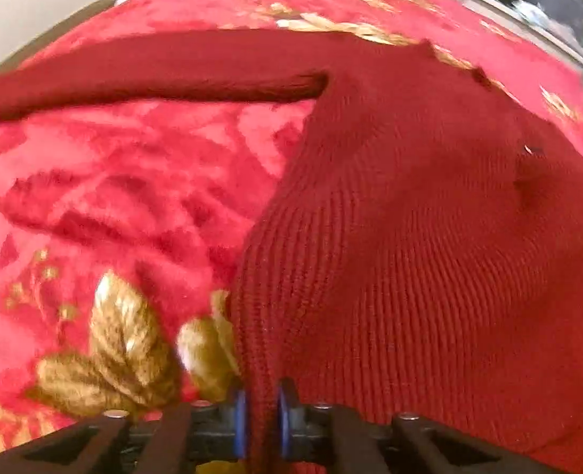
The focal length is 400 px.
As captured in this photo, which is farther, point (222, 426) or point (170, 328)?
point (170, 328)

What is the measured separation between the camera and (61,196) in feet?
0.691

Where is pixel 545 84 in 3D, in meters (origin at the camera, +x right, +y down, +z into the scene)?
(0.612, -0.386, 0.776)

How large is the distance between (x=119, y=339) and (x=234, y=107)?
208 millimetres

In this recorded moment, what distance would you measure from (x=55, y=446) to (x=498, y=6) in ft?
8.288

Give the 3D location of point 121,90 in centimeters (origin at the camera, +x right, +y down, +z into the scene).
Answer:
(-13.6, -12.5, 29.5)

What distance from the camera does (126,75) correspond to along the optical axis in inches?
12.36

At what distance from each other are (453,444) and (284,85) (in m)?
0.309

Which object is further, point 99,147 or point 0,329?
point 99,147

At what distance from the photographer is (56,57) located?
1.102 ft

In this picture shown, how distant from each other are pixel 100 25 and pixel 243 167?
0.345m

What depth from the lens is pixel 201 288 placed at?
7.62 inches

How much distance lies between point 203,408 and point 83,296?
11.0 cm

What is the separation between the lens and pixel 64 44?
0.367 m

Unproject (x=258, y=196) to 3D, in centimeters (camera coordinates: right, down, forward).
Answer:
(-2.0, -2.5, 24.5)

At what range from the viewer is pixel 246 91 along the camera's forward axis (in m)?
0.315

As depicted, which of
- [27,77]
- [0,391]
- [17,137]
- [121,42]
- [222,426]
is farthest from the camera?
[121,42]

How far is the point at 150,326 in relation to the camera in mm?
176

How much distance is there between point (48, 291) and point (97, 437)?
0.127 metres

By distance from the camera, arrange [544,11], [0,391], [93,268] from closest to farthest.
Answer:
[0,391] < [93,268] < [544,11]

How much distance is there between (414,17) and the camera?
77.2 centimetres

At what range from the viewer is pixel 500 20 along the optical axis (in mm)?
1815

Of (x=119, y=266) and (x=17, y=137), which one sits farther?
(x=17, y=137)
